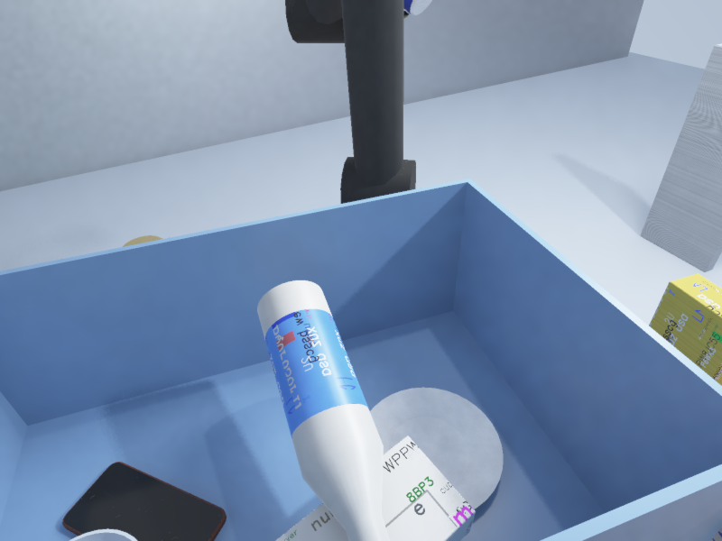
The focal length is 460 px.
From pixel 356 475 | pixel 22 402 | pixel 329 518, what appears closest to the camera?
pixel 356 475

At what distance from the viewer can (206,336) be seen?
58.6 centimetres

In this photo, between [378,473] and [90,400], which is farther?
[90,400]

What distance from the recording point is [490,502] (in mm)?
479

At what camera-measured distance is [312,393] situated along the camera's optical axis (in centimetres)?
41.6

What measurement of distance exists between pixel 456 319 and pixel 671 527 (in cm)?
41.4

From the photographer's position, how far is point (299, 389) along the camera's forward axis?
42.3cm

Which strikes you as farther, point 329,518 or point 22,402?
point 22,402

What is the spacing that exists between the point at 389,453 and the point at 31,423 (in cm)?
45.4

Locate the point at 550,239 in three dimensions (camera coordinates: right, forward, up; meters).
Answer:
(0.878, 2.146, 0.144)

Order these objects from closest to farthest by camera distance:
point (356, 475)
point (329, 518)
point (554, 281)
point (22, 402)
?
point (356, 475)
point (329, 518)
point (554, 281)
point (22, 402)

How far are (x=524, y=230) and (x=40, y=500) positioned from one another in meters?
0.592

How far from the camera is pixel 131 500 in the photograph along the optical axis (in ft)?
1.594

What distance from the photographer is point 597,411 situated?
444 millimetres

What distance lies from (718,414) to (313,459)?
30.0 centimetres

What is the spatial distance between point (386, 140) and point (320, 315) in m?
0.294

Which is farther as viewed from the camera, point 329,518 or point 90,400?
point 90,400

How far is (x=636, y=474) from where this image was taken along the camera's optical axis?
412mm

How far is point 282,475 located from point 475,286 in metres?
0.335

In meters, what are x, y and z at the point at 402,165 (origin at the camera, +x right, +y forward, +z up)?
(0.063, 0.700, 0.159)

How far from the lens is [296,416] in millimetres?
415

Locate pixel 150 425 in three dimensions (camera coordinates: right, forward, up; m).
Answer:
(-0.258, 0.569, -0.189)

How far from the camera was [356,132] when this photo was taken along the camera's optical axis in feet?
2.144
